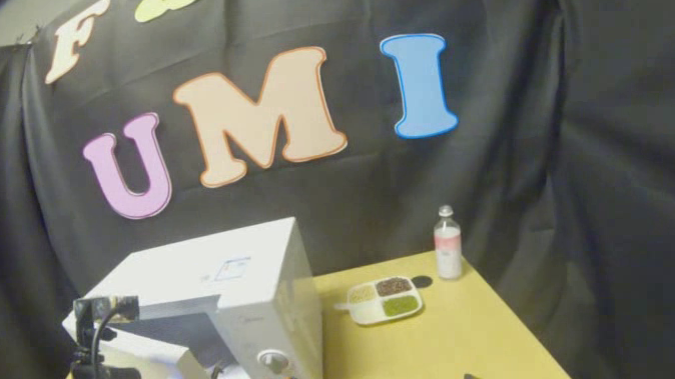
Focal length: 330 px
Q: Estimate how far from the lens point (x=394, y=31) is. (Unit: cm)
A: Around 69.6 cm.
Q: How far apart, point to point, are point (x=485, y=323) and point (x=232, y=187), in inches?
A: I get 26.4 in.
